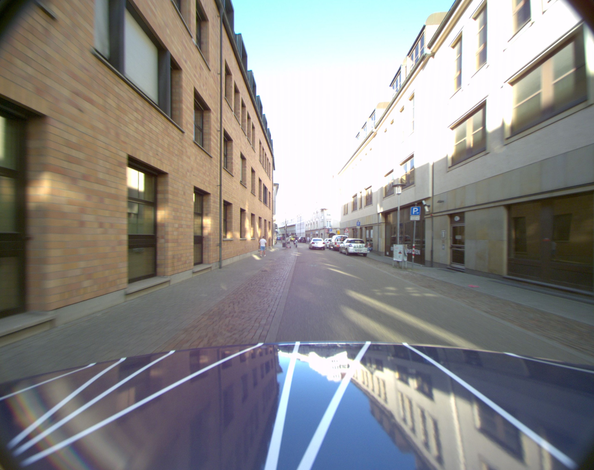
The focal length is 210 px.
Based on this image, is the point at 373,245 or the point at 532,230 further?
the point at 373,245

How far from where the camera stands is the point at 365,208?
2378 centimetres

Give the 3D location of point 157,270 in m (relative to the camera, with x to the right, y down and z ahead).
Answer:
(-4.25, 1.00, 6.31)

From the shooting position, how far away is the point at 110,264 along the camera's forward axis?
4.47 m

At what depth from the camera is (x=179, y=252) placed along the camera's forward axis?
7.01 meters

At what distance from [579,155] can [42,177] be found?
37.8 ft

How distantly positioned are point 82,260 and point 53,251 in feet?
1.59

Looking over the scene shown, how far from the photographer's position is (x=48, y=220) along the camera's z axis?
11.2ft

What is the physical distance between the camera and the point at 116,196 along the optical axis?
4.62 meters

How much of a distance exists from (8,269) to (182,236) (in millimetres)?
4058

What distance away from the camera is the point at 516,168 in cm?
703

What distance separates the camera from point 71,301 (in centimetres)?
373

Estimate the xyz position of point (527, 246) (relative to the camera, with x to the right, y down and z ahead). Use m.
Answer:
(7.77, 0.31, 7.08)

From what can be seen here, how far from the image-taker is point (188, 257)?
7563 mm

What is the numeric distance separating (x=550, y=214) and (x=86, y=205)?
11.6 m

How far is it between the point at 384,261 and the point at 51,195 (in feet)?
54.4

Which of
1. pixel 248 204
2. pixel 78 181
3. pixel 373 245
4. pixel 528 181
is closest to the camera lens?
pixel 78 181

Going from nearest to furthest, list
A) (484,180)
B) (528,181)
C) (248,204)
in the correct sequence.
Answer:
(528,181)
(484,180)
(248,204)

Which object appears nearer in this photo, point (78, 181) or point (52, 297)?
point (52, 297)

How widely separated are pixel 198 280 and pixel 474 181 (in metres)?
12.0

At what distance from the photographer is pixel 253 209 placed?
1740 centimetres

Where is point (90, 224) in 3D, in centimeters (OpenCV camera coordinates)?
(-404, -26, 405)

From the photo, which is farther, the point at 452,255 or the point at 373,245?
the point at 373,245
